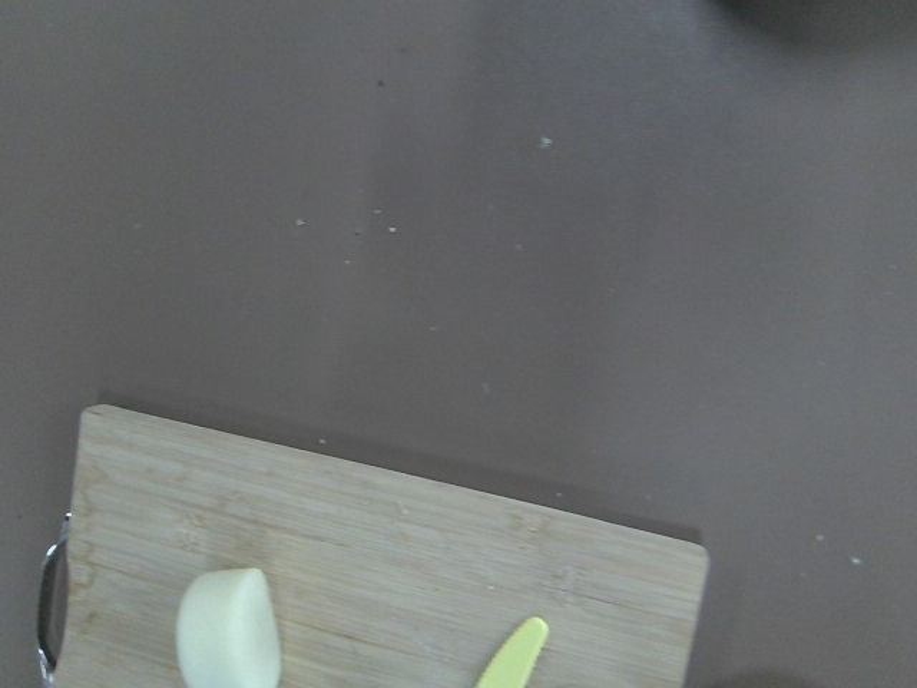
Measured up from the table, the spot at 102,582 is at 0.8in.
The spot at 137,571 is 0.8in above the table.
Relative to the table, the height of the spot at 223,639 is 2.4in.
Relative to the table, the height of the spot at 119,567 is 0.8in.
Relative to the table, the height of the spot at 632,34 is 0.0in.
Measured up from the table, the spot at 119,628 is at 0.8in.
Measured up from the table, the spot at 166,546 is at 0.8in.
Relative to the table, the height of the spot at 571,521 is 0.7in.
